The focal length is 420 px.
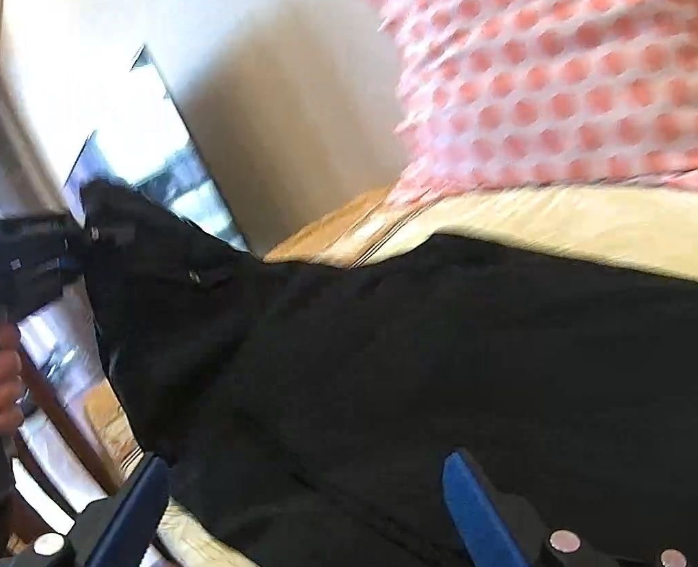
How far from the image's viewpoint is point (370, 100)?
700mm

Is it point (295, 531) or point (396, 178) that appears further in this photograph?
point (396, 178)

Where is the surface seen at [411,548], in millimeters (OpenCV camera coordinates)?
(25, 96, 130)

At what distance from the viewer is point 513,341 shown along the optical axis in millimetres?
206

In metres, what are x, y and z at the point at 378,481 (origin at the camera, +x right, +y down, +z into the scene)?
(0.014, 0.085, 0.167)

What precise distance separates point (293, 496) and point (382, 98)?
66.5cm

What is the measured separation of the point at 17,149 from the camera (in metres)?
2.301

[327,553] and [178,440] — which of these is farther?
[178,440]

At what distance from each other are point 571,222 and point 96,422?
488 millimetres

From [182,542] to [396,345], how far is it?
0.163 m

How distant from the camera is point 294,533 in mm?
156

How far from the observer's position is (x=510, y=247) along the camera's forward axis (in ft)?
0.997

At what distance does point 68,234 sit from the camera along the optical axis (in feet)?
0.731

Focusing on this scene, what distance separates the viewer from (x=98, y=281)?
0.870 feet

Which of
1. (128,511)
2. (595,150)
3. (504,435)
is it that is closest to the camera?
(128,511)

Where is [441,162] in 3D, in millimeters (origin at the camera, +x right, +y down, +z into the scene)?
(122, -161, 527)

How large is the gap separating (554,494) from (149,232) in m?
0.305

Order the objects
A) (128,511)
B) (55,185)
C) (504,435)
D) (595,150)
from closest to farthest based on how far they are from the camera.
1. (128,511)
2. (504,435)
3. (595,150)
4. (55,185)

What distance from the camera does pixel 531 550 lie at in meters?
0.065

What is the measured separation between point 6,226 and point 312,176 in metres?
0.759

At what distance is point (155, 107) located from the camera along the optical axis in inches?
33.77

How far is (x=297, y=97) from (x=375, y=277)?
2.015 feet

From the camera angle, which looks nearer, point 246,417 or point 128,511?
point 128,511
